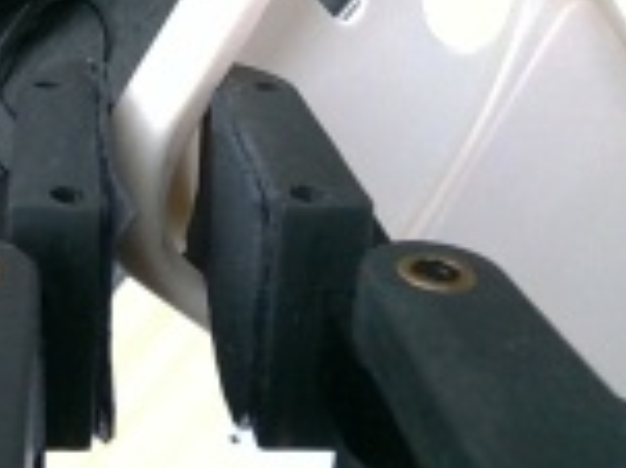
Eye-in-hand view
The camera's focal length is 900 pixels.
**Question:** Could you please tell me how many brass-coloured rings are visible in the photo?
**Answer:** Just one.

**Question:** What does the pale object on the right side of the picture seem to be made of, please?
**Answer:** It seems to be made of smooth, white plastic.

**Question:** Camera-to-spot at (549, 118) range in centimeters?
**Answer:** 18.5

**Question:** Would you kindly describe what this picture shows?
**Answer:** It is a close-up view of a black two-fingered gripper with the curved edge of a white, plastic-looking object between its fingers.

